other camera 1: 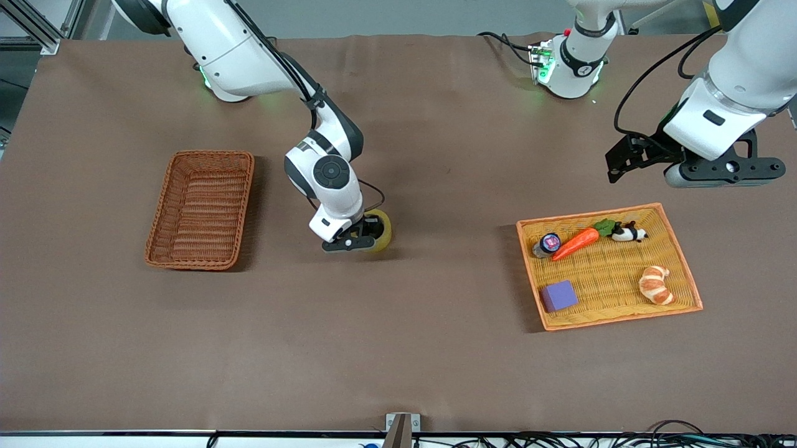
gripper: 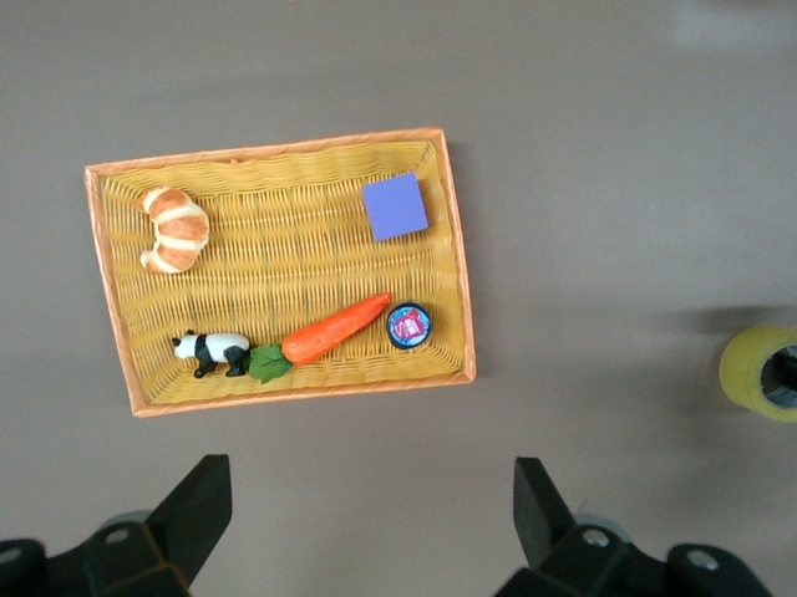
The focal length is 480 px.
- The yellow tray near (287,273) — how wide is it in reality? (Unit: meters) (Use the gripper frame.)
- That'd be about 0.276m.
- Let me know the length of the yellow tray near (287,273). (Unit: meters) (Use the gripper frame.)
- Around 0.398m, longest side.
